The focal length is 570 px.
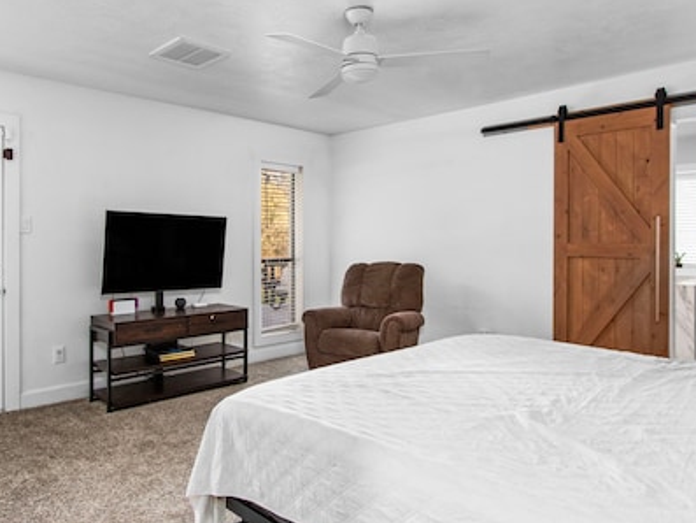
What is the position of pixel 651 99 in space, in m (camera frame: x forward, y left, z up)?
(4.23, -2.18, 1.18)

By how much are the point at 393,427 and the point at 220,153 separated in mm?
4154

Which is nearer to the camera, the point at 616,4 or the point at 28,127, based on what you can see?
the point at 616,4

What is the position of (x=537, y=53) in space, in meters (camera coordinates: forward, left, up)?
(3.82, -1.25, 1.39)

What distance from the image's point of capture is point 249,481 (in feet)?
6.33

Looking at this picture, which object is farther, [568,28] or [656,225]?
[656,225]

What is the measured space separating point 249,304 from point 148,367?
1555 millimetres

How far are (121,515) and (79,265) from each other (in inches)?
95.3

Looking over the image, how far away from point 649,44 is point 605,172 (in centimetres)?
104

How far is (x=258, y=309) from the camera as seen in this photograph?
5.79 metres

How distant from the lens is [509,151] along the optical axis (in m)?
5.04

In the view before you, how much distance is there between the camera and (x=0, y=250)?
396 cm

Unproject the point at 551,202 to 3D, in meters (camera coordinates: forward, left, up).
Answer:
(4.80, -1.66, 0.49)

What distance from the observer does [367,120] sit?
575 cm

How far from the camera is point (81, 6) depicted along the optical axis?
112 inches

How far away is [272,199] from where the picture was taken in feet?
19.7

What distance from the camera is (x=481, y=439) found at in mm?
1689

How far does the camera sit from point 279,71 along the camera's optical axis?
3995 millimetres

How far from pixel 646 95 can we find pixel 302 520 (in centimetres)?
397

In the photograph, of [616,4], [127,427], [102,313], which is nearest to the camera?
[616,4]

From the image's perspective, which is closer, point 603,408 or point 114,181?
point 603,408

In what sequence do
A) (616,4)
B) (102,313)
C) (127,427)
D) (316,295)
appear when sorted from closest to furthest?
(616,4)
(127,427)
(102,313)
(316,295)

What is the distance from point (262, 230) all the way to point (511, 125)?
8.58ft
